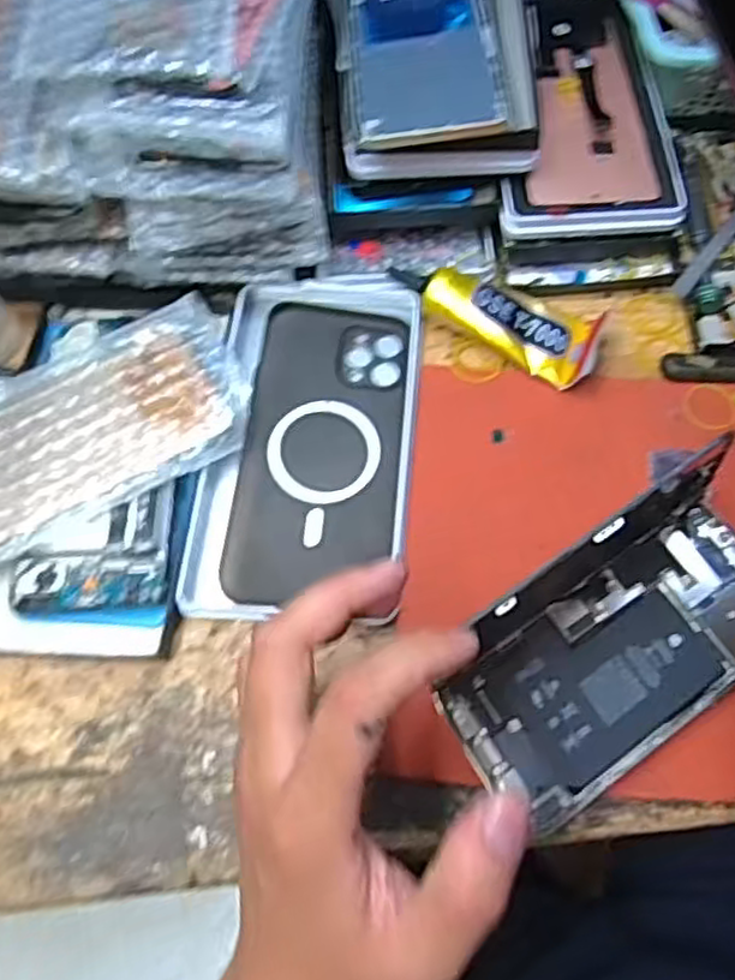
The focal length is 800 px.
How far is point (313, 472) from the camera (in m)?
0.41
